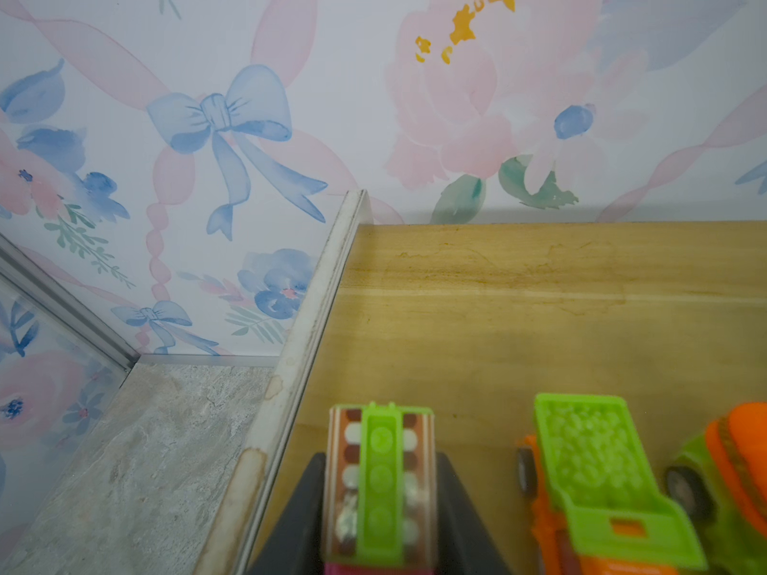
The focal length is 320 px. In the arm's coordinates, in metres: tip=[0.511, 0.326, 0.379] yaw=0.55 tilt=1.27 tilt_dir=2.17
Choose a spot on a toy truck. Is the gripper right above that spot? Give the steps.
Toy truck: pixel (758, 454)
Going straight down, the gripper lands at: (373, 471)
Offset right in the picture: about 0.094 m
Offset up in the picture: about -0.004 m
Picture right, in the arm's axes = (cos(yaw), sin(yaw)) = (cos(0.55), sin(0.55)) = (0.853, 0.523)
Picture up, in the arm's axes = (-sin(yaw), cos(yaw)) = (-0.523, 0.853)
Move = offset right * picture right + offset up * picture up = 0.094 * (0.853, 0.523) + (-0.004) * (-0.523, 0.853) = (0.082, 0.046) m
Target = tip + move = (0.511, 0.326) + (0.082, 0.046) = (0.593, 0.372) m
Distance to move = sqrt(0.082^2 + 0.046^2) = 0.094 m
Lined up (within 0.02 m)? 0.094 >= 0.02, so no
